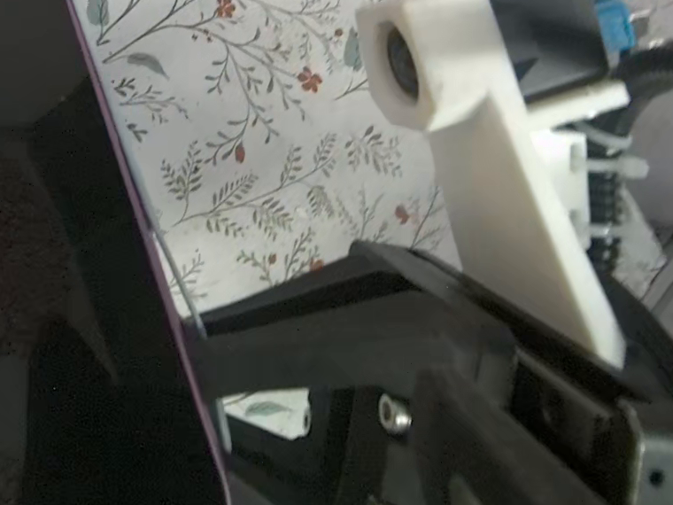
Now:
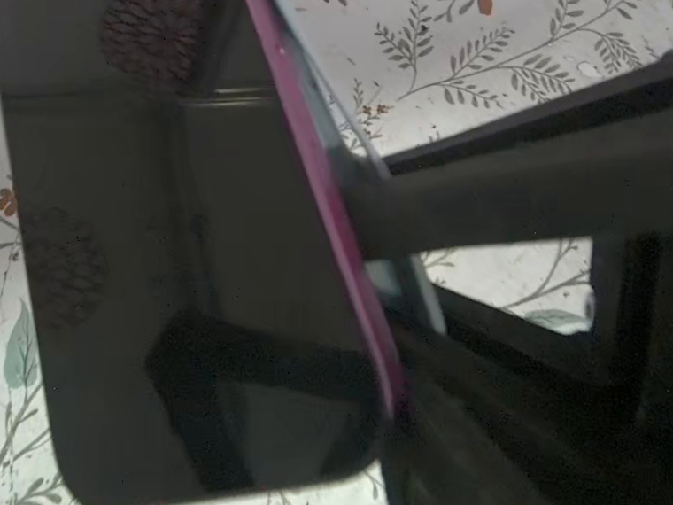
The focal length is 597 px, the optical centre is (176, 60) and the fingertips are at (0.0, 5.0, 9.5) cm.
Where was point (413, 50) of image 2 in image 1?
[187, 185]
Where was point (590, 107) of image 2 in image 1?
[321, 290]
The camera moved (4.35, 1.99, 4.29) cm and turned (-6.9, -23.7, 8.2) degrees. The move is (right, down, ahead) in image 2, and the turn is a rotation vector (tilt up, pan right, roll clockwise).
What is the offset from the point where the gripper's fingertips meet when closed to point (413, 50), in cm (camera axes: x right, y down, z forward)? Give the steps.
Same point in image 1: (187, 185)
Lens distortion: small
Corrected for the turn = (187, 185) rotated by (6.9, 23.7, -8.2) degrees = (463, 98)
Parallax in x = 463 - 413 = 50 px
Pixels from centre = 463 - 176 = 287 px
Depth = (focal length × move right - pixels from centre × move ahead) / parallax = (597 × 4.35 - 287 × 4.29) / 50 = (2596.95 - 1231.23) / 50 = 1365.72 / 50 = 27.3 cm
Right of the camera = (x - centre x) × depth / focal length = (413 - 176) × 27.3 / 597 = 10.8 cm
Down from the camera = (y - centre y) × depth / focal length = (50 - 60) × 27.3 / 597 = -0.5 cm
Offset = (right, down, depth) - fingertips = (10.8, -0.5, 27.3) - (0.0, 5.0, 9.5) = (10.8, -5.5, 17.8) cm
Between the fingers? no
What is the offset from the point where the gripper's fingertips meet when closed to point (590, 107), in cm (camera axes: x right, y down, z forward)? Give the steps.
Same point in image 1: (321, 290)
Lens distortion: small, but non-square pixels can throw off triangulation
Estimated depth ≈ 9.1 cm
Right of the camera = (x - centre x) × depth / focal length = (590 - 176) × 9.1 / 597 = 6.3 cm
Down from the camera = (y - centre y) × depth / focal length = (107 - 60) × 9.1 / 597 = 0.7 cm
Offset = (right, down, depth) - fingertips = (6.3, 0.7, 9.1) - (0.0, 5.0, 9.5) = (6.3, -4.3, -0.4) cm
Between the fingers? no
